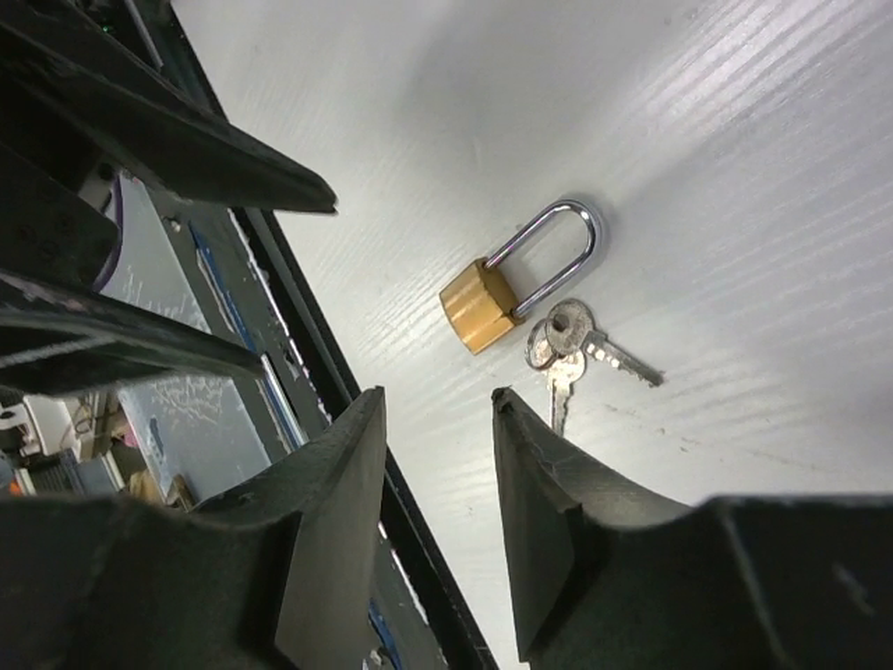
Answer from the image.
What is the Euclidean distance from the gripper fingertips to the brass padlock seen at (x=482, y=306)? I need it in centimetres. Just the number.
6.3

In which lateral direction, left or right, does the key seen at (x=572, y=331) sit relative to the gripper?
right

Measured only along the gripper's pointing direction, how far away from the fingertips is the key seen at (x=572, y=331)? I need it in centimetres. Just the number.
4.0

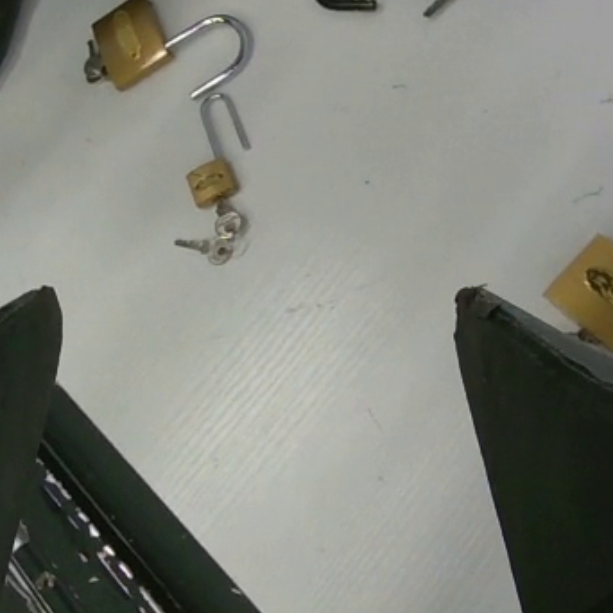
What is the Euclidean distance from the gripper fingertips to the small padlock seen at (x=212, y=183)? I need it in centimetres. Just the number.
33.7

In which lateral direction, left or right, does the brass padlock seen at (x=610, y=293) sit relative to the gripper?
right

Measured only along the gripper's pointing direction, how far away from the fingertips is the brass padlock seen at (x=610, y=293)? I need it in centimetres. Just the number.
12.0

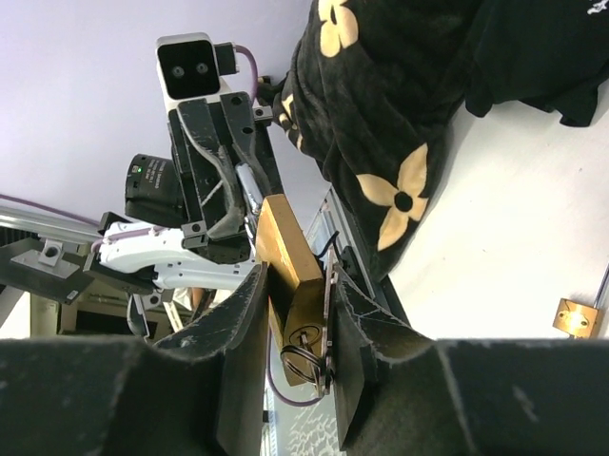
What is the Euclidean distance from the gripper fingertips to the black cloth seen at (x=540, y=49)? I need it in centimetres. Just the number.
30.8

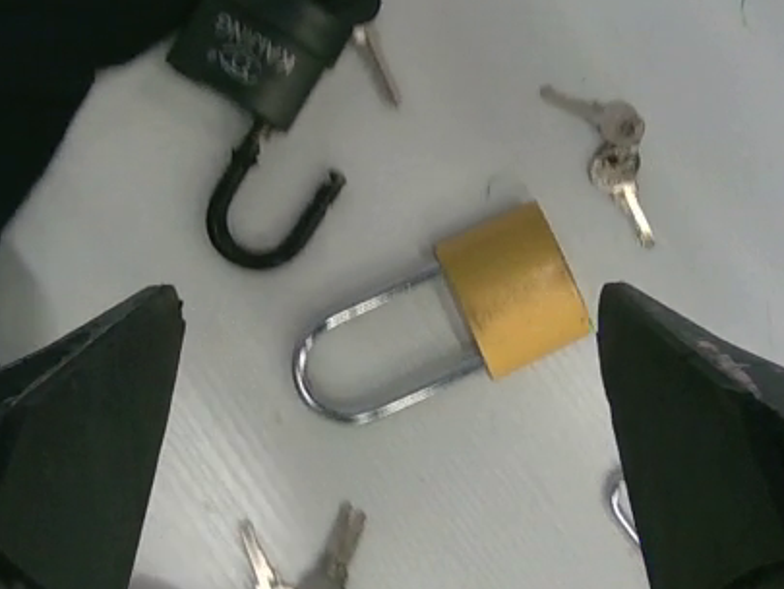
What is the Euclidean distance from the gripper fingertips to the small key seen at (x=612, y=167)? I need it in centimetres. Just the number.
18.7

